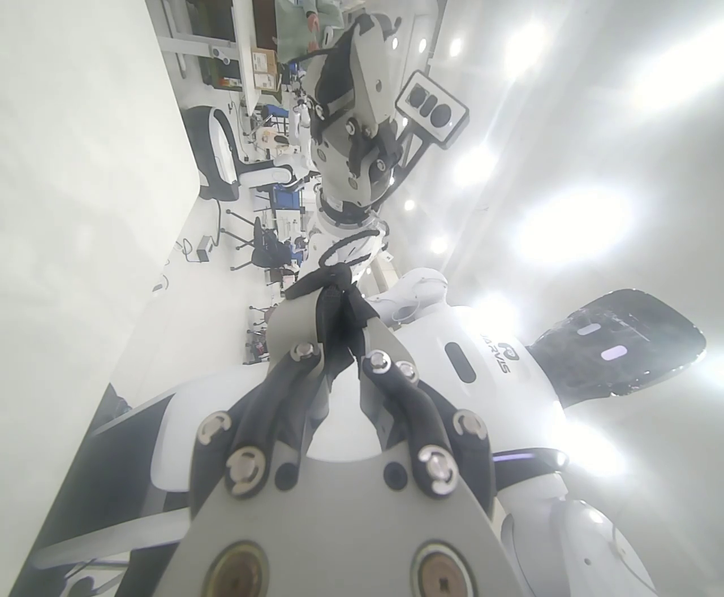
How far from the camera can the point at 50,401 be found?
0.771 ft

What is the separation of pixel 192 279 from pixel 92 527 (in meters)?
2.045

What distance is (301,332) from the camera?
11.0cm

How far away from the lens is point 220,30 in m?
2.035

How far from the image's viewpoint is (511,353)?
392 mm

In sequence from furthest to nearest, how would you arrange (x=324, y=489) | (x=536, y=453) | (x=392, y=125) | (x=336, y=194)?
(x=536, y=453) > (x=336, y=194) > (x=392, y=125) > (x=324, y=489)

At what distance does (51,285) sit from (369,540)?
353 millimetres

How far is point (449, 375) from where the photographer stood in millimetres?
383

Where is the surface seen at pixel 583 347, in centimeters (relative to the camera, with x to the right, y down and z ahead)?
(42.4, 9.1, 45.5)

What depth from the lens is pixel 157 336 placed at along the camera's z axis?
1.633m

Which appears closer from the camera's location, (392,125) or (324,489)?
(324,489)

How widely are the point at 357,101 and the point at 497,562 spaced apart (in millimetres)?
206

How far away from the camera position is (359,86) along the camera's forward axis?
0.491 feet

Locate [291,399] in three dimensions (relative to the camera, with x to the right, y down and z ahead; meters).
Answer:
(-0.018, 0.033, 0.080)

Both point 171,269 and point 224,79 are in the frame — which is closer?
point 171,269

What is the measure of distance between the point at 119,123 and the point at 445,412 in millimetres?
523

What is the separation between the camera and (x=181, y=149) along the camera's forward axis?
1.769ft

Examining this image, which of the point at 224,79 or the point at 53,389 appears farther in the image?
the point at 224,79

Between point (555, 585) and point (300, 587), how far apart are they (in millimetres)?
444

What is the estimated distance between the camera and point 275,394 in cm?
7.8

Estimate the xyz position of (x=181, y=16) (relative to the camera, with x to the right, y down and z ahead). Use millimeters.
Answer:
(-1280, -2147, 1931)

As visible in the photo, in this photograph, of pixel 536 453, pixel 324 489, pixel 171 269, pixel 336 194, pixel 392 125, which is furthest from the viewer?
pixel 171 269

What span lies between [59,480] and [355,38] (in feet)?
1.414
